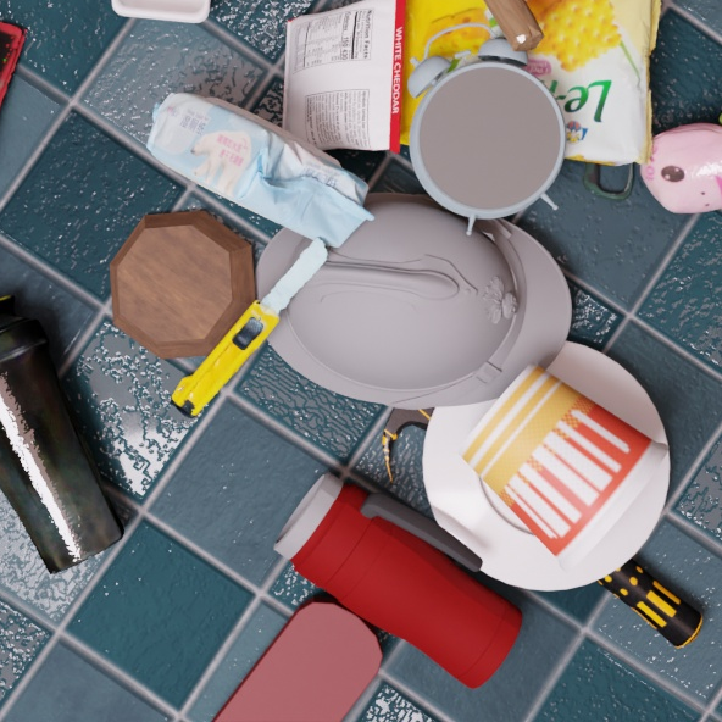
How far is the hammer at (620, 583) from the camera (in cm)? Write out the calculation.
Opposite edges: (383, 430), (701, 619)
True span across the line of sight ≈ 31.5 cm
Span in pixels = √((701 - 383)² + (619 - 430)²) = 370 px
Focal length ≈ 1120 px
Depth = focal length · true span / span in pixels = 1120 · 31.5 / 370 = 95.4 cm
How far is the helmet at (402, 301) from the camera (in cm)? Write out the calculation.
Opposite edges: (269, 334), (568, 332)
True span across the line of sight ≈ 24.0 cm
Span in pixels = √((568 - 269)² + (334 - 332)²) = 299 px
Depth = focal length · true span / span in pixels = 1120 · 24.0 / 299 = 89.9 cm
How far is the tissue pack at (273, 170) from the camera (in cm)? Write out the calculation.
Opposite edges: (153, 111), (371, 220)
True span across the line of sight ≈ 19.0 cm
Span in pixels = √((371 - 153)² + (220 - 111)²) = 244 px
Depth = focal length · true span / span in pixels = 1120 · 19.0 / 244 = 87.2 cm
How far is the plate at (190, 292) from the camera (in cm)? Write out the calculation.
Opposite edges: (182, 211), (182, 358)
True span across the line of sight ≈ 12.4 cm
Span in pixels = 358 - 211 = 147 px
Depth = focal length · true span / span in pixels = 1120 · 12.4 / 147 = 94.5 cm
